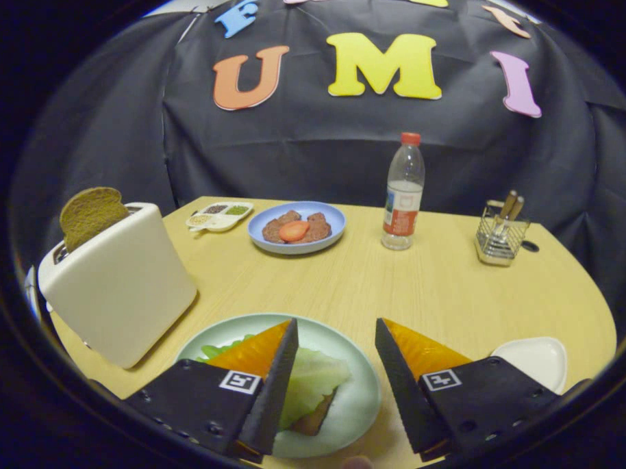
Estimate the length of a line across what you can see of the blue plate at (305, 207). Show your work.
True size ≈ 21.2 cm
Edges: (248, 227), (344, 227)
Apparent size = 344 - 248 = 96 px
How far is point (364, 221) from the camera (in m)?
0.540
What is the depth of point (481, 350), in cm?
17.7
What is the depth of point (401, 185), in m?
0.351
